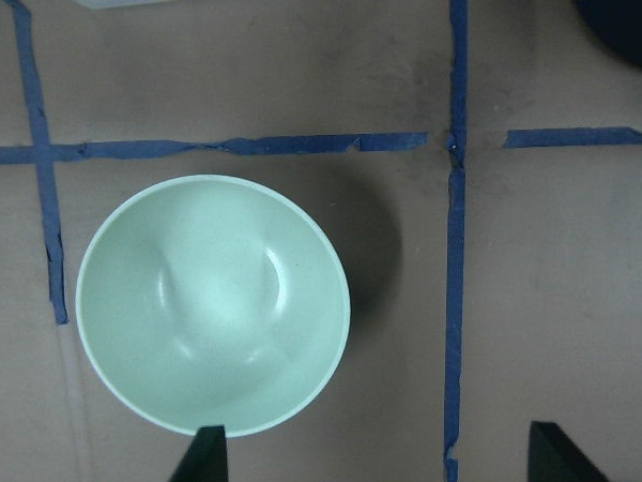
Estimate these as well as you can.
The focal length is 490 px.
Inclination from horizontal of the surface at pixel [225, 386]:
57°
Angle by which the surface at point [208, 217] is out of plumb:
56°
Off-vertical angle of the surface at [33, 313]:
90°
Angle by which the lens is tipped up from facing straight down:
10°
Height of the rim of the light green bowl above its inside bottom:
5 cm
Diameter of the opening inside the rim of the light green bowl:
13 cm
